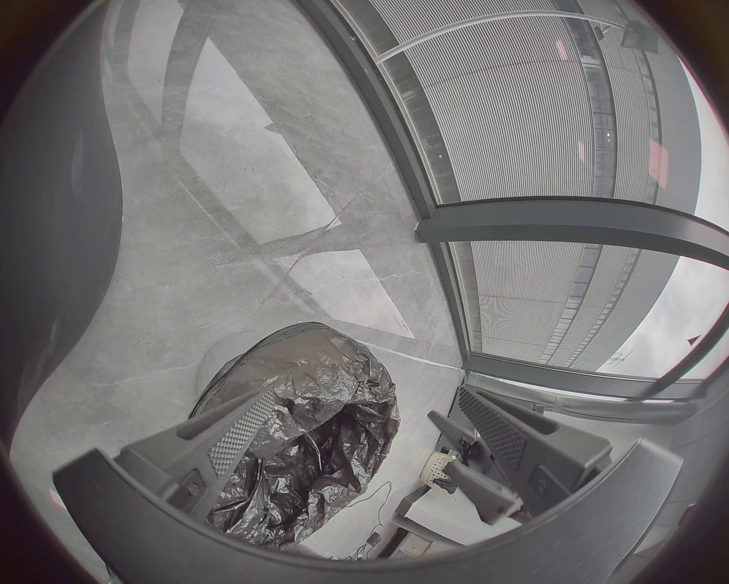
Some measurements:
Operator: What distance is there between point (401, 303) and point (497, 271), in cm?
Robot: 59.2 centimetres or so.
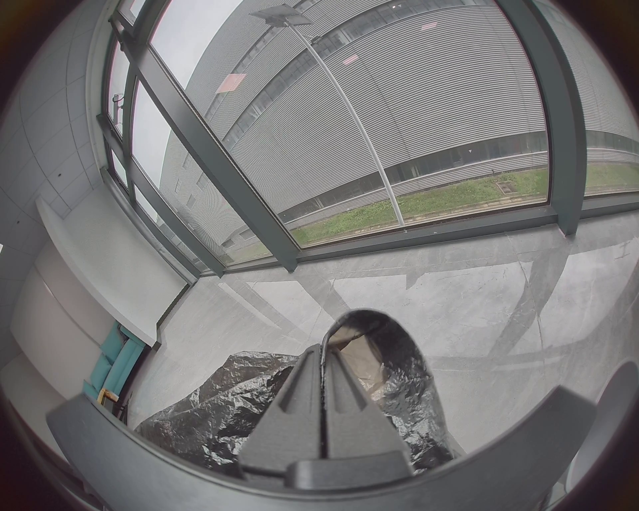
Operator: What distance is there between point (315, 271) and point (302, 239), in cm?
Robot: 25.4 centimetres or so.
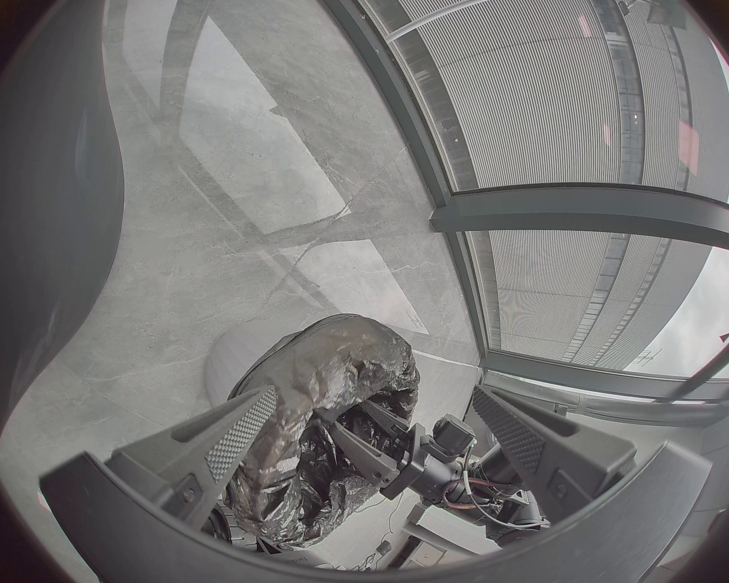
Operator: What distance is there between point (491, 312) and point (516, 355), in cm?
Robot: 65.7 centimetres or so.
